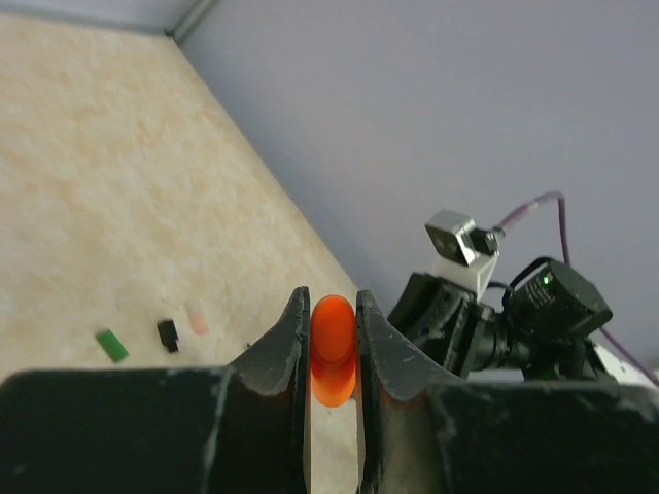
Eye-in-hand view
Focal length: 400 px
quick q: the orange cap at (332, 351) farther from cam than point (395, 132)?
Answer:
No.
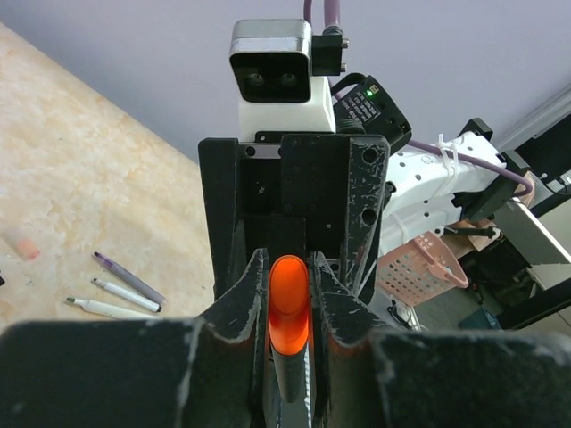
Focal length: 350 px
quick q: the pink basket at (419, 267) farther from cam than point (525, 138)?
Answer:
Yes.
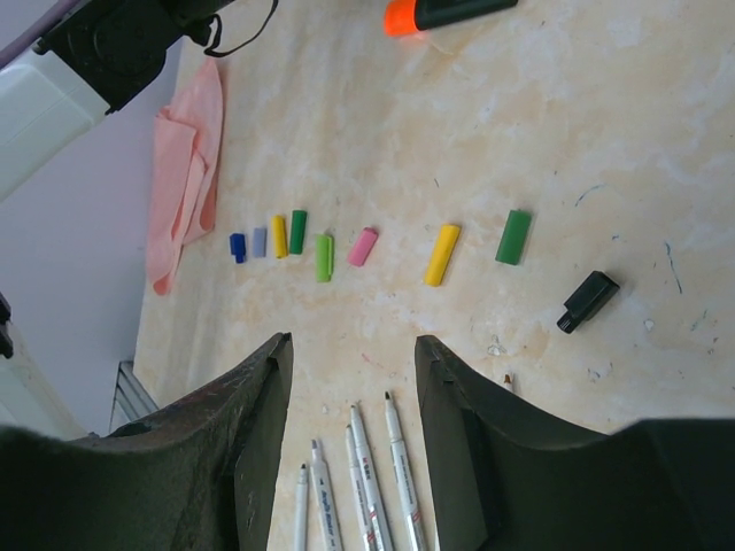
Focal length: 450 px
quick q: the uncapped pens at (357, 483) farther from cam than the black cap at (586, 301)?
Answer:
Yes.
